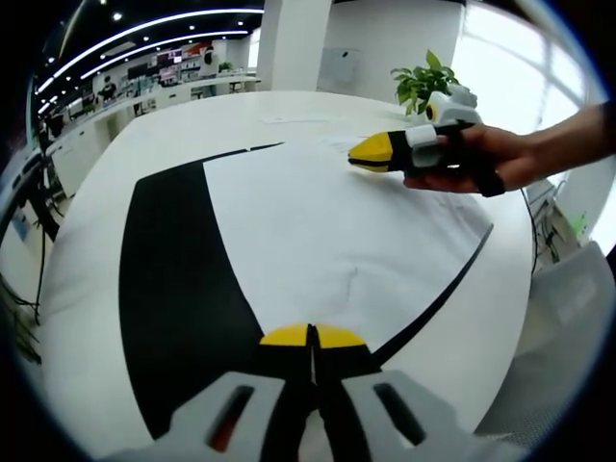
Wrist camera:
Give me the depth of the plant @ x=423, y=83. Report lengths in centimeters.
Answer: 52.9
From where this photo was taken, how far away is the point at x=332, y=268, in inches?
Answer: 6.1
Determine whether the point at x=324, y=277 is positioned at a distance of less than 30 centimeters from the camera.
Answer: yes
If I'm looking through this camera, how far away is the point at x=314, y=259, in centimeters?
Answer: 15.8
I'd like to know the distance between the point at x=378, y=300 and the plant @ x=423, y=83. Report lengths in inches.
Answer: 32.3
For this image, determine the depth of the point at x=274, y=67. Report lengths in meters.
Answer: 1.993
